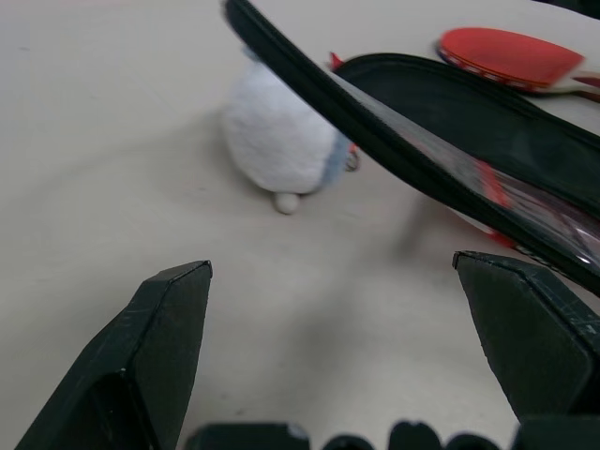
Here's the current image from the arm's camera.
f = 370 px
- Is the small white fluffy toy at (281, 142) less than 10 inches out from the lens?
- yes
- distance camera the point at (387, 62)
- 13.7 inches
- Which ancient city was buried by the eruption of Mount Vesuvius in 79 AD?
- The Roman city of Pompeii was buried by that eruption, along with nearby towns such as Herculaneum.
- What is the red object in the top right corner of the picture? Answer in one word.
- Paddle
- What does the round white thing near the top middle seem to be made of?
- Soft, fluffy fabric
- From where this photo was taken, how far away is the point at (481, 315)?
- 3.6 inches
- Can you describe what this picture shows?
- Two dark gripper fingers reach over a pale surface holding a small white plush toy, a black-edged case with a clear panel, and a red table tennis paddle.
